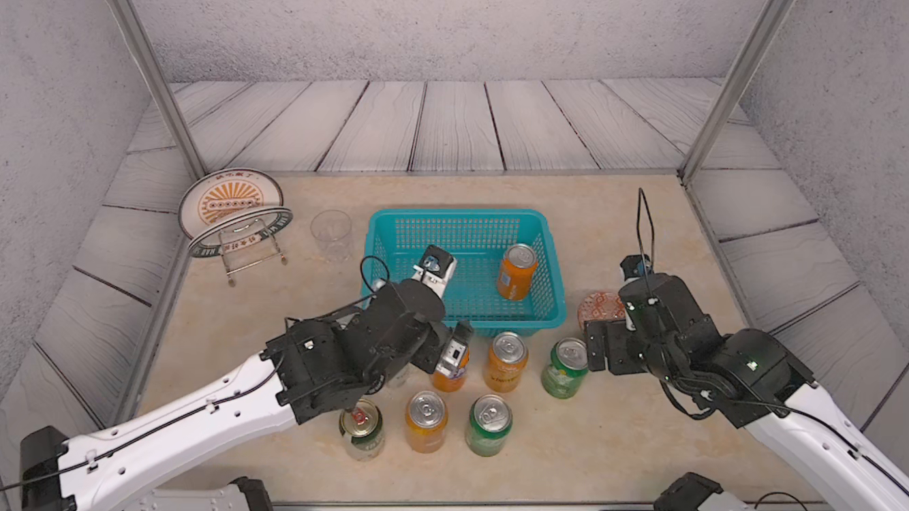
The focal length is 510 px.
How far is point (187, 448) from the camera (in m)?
0.425
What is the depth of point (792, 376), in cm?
47.1
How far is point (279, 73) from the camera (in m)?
1.066
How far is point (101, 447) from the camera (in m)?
0.418
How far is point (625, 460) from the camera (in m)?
0.823
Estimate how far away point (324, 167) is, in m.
1.266
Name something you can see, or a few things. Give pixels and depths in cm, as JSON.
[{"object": "green can", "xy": [563, 375], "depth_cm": 81.6}, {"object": "decorated plate on stand", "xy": [217, 199], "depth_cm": 98.5}, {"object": "wire plate stand", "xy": [244, 242], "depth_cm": 105.2}]
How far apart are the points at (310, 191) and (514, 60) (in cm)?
54.3
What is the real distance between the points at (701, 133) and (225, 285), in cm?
109.0
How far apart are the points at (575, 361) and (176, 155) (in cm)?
95.3
